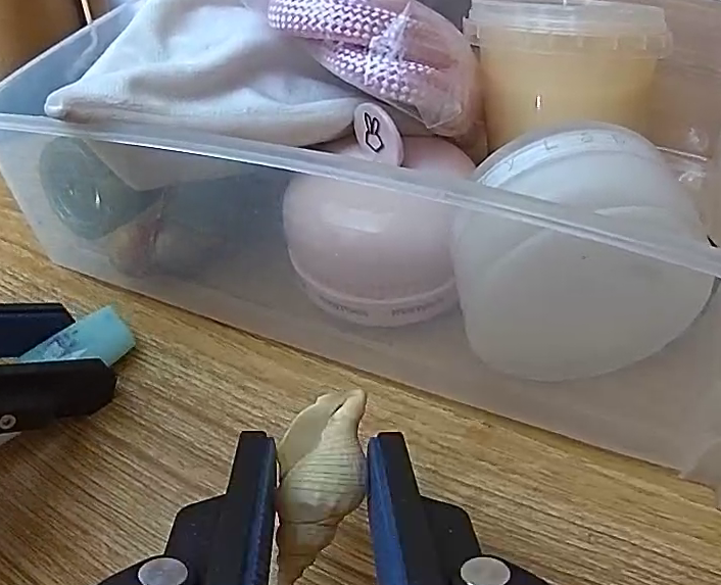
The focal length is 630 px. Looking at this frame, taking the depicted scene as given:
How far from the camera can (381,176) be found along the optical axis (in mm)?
123

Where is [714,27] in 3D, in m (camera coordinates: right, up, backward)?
(0.137, 0.101, -0.200)

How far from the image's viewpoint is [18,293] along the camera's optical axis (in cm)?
22.4

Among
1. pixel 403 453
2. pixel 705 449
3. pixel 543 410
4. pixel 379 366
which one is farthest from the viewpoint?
pixel 379 366

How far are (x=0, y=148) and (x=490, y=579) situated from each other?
19.5cm

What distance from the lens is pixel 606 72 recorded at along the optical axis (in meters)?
0.166

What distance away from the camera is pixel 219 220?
16.0 cm

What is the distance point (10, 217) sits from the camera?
0.863 ft

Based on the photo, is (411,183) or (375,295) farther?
(375,295)

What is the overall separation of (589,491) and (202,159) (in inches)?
5.03

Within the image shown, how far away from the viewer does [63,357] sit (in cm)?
17.9

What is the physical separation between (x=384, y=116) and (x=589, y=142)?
0.186ft

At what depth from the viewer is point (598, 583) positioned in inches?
5.25

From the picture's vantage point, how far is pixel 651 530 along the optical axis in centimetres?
14.1

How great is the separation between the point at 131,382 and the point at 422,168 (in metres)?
0.110

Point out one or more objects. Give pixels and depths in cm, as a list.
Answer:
- cream seashell (322, 489): 11.6 cm

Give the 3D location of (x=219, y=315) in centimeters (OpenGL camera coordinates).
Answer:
(-4.5, -0.7, -19.9)

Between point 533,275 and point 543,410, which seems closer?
point 533,275
